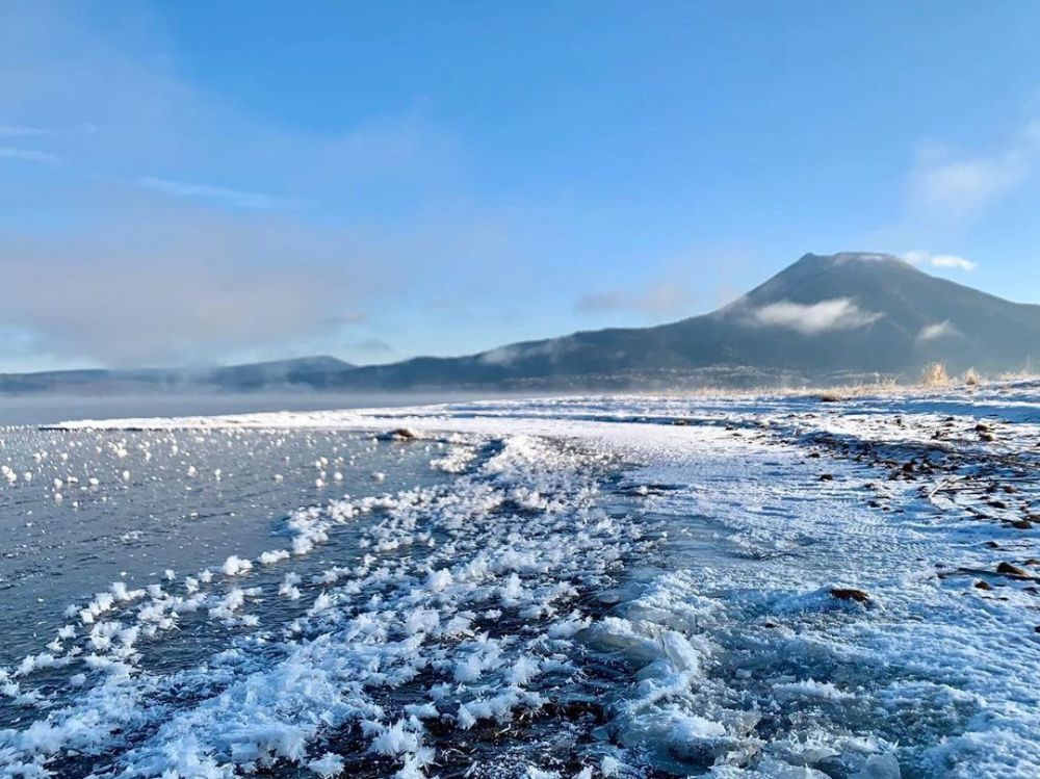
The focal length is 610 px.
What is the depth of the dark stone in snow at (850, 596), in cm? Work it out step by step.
Opposite edges: (829, 591), (870, 598)
Physical size ≈ 37.5 cm
Size in the image = √((870 − 829)² + (598 − 591)²) = 42 px
Distance from the camera = focal length × physical size / size in the image = 610 × 37.5 / 42 = 544.6 cm
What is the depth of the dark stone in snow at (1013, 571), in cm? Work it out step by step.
Opposite edges: (997, 565), (1030, 577)
Physical size ≈ 32.9 cm
Size in the image = √((1030 − 997)² + (577 − 565)²) = 35 px
Distance from the camera = focal length × physical size / size in the image = 610 × 32.9 / 35 = 573.4 cm
